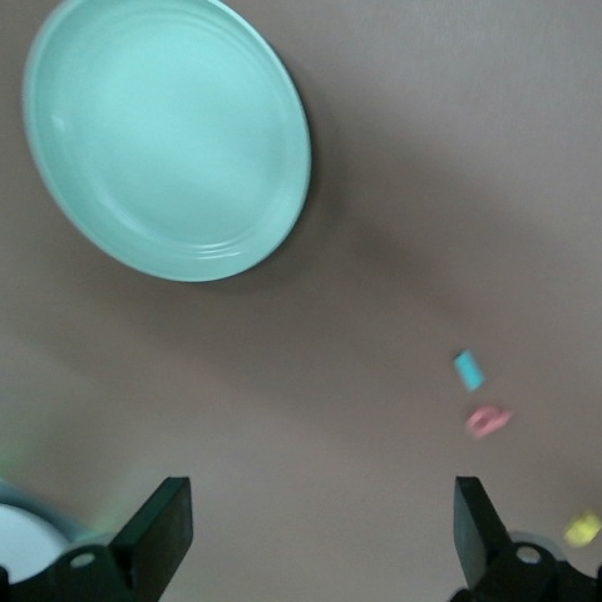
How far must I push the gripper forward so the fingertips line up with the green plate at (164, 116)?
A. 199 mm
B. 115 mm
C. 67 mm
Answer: A
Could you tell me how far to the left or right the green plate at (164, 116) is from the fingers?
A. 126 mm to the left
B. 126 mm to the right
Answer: A
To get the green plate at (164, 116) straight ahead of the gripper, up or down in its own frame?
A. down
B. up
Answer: B
